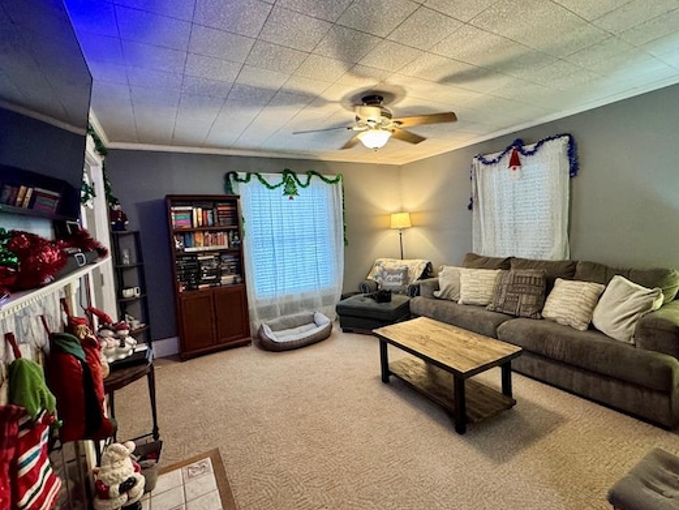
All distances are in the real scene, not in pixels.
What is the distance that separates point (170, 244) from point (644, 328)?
176 inches

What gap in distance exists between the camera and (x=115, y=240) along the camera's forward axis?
3.86 metres

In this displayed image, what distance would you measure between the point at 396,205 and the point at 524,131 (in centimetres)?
235

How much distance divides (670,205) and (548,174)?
111 centimetres

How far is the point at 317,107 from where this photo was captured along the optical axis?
9.31ft

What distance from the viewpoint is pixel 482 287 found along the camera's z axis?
11.9 feet

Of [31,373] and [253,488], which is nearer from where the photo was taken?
[31,373]

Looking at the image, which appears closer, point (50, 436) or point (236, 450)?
point (50, 436)

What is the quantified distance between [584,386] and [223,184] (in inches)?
169

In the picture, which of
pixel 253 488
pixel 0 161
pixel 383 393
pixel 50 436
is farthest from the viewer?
pixel 383 393

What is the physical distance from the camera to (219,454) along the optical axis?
7.42ft

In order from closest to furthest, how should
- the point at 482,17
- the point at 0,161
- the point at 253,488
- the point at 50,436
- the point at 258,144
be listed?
1. the point at 0,161
2. the point at 50,436
3. the point at 482,17
4. the point at 253,488
5. the point at 258,144

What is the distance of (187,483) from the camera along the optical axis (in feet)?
6.60

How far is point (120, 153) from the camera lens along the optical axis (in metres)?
3.88

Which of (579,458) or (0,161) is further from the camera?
(579,458)

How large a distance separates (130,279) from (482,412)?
12.6ft

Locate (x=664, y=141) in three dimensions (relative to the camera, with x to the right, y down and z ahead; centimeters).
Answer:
(279, -97, 264)

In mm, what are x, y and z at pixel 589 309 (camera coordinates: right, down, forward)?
(2099, 454, 2675)

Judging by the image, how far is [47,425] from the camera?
113 cm

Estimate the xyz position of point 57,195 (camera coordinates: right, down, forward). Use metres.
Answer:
(-1.12, -0.25, 1.44)

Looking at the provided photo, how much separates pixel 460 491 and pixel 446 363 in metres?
0.73

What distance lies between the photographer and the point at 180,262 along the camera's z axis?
13.6 ft

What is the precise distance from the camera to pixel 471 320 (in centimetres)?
337
